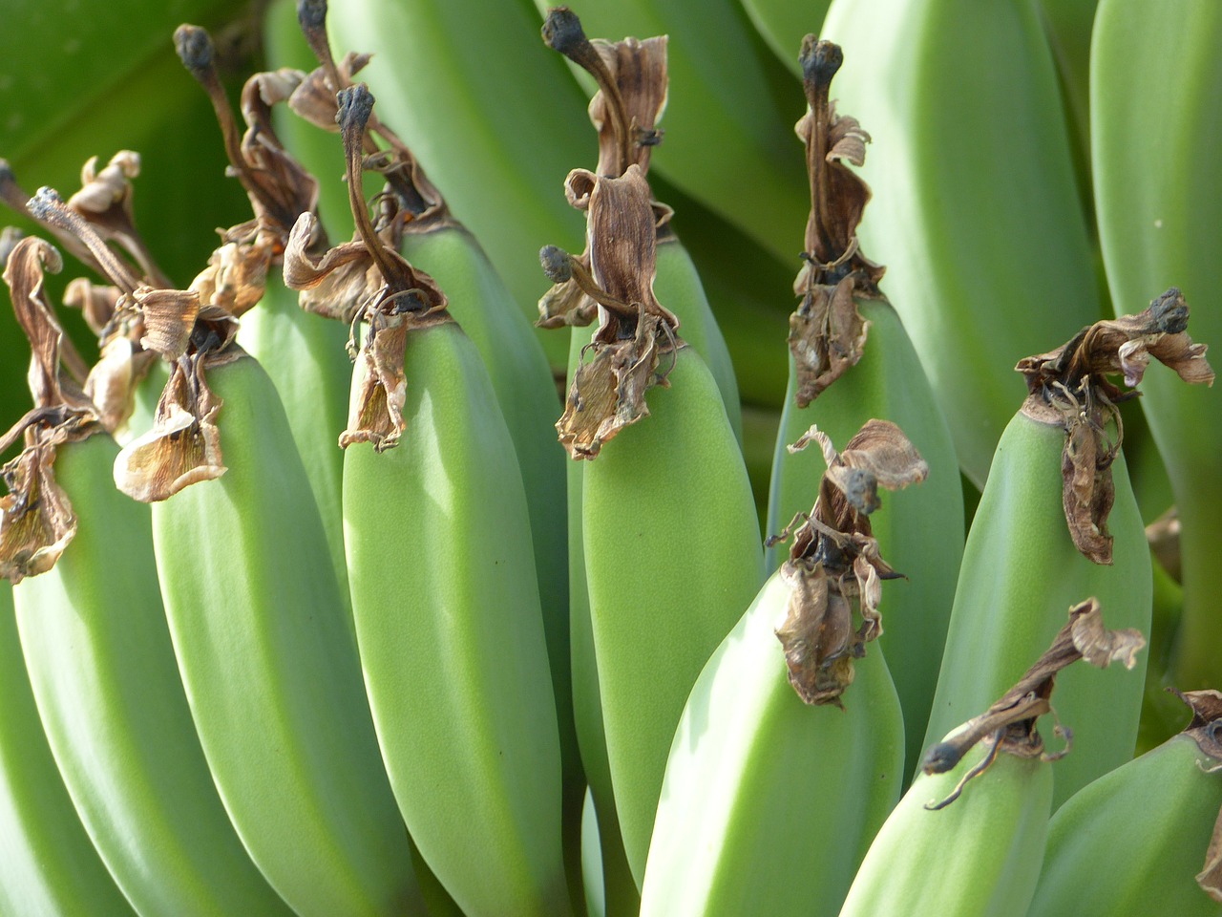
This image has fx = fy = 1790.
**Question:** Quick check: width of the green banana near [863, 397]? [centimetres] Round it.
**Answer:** 3

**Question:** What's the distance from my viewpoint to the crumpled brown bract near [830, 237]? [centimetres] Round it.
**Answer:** 34

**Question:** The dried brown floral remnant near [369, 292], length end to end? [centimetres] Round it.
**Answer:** 6

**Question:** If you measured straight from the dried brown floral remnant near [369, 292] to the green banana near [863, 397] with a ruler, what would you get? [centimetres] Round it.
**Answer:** 10

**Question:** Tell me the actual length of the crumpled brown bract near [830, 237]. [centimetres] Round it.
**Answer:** 6

